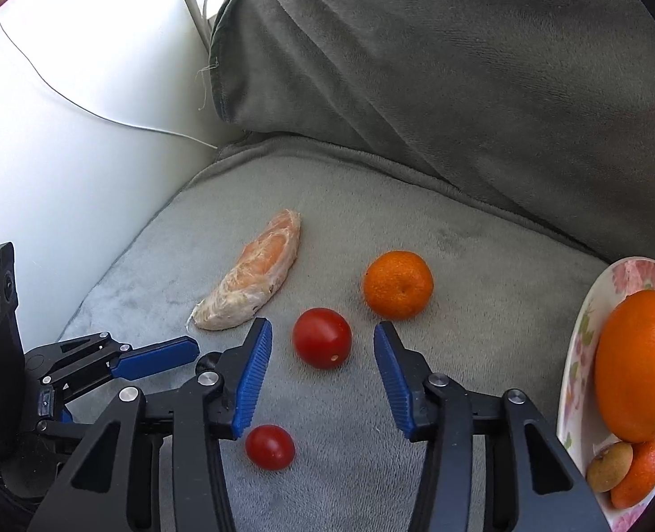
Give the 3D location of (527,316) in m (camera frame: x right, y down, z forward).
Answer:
(0.116, 0.030, 0.126)

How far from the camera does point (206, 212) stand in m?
0.255

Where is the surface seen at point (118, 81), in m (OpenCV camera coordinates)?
(-0.226, -0.199, 0.180)

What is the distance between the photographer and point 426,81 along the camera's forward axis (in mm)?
134

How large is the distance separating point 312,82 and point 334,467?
27.2 cm

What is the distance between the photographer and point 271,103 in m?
0.233

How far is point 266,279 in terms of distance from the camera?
166mm

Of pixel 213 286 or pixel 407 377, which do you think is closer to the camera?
pixel 407 377

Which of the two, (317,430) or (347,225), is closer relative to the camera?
(317,430)

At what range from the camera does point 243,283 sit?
15.9cm

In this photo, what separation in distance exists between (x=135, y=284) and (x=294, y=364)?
18.6cm

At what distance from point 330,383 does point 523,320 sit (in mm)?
115

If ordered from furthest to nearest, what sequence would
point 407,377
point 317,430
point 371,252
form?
point 371,252, point 317,430, point 407,377

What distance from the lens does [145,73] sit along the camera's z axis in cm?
20.0

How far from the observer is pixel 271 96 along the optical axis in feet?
0.749

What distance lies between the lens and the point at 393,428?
0.115 meters

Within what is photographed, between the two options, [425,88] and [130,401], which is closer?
[130,401]

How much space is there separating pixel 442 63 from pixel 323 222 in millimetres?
141

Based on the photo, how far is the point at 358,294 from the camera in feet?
0.538

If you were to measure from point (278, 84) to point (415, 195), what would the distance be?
0.163 metres

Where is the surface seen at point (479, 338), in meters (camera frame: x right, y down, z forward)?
(0.082, 0.039, 0.129)

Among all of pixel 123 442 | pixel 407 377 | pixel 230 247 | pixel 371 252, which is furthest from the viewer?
pixel 230 247

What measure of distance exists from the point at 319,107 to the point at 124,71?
228 millimetres
